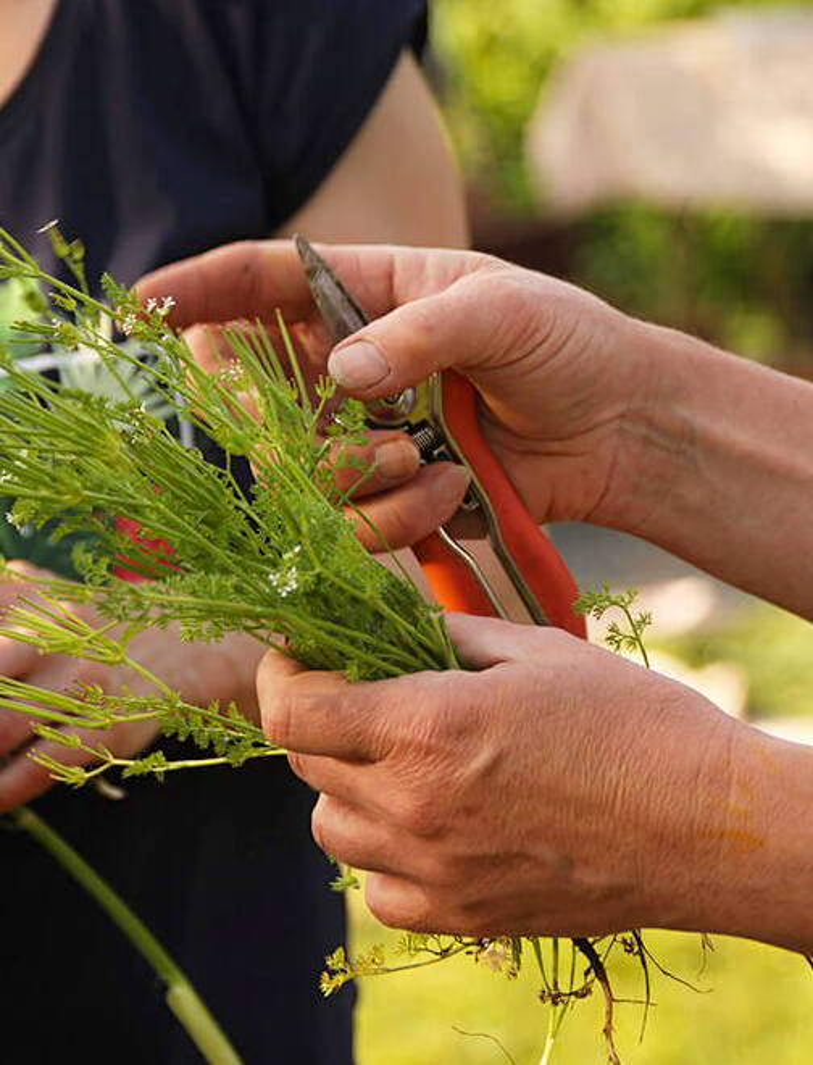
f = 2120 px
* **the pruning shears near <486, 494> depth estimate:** 70 cm.
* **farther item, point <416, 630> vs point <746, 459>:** Point <746, 459>.
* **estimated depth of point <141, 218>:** 79 cm.
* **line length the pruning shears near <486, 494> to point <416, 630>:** 10 cm.
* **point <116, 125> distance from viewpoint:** 79 cm.
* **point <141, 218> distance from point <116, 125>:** 4 cm.
